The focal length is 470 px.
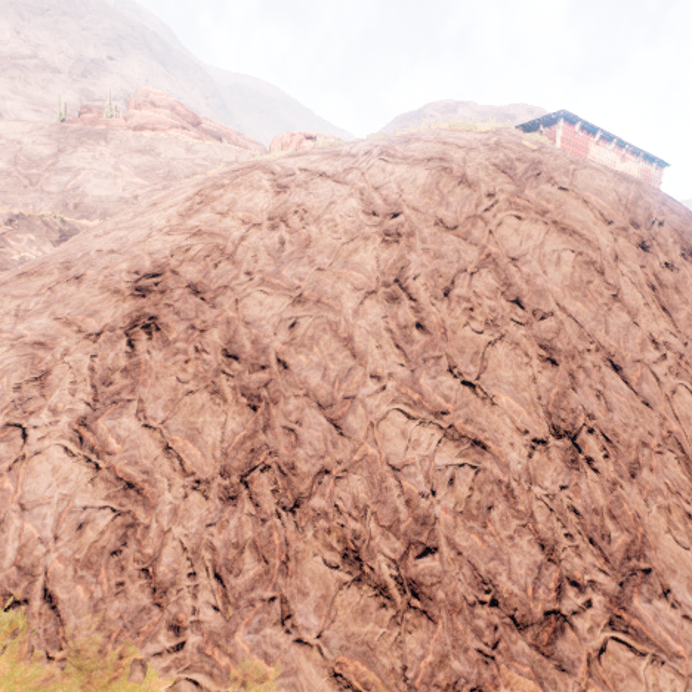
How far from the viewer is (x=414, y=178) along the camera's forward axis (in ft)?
31.8

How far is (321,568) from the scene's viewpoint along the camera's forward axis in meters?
4.97

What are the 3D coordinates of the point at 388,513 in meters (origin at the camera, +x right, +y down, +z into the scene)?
(0.50, 1.98, 5.39)

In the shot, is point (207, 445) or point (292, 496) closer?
point (292, 496)

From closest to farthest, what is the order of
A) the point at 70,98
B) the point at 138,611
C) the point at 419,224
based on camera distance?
the point at 138,611 < the point at 419,224 < the point at 70,98

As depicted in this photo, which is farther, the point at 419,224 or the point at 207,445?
the point at 419,224

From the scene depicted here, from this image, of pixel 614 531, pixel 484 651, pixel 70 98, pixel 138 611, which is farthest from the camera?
pixel 70 98

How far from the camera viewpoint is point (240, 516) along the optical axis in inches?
212

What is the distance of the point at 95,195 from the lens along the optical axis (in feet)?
145

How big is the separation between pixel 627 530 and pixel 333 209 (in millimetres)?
7424

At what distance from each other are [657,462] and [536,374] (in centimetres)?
192

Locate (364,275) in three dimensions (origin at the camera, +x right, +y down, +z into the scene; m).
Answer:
(0.33, -1.17, 8.16)

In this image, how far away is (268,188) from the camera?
1066cm

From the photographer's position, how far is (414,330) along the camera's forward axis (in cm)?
725

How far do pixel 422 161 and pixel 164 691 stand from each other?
959cm

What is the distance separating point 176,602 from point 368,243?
6.36 metres

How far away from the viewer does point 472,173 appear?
30.6ft

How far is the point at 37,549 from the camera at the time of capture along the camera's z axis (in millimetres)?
5200

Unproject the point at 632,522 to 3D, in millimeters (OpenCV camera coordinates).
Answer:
(3496, 2154, 5428)

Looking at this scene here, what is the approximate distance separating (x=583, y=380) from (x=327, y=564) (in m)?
4.38

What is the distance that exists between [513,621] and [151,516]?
164 inches

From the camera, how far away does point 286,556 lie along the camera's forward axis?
5.07 m

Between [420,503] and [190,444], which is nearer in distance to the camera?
[420,503]
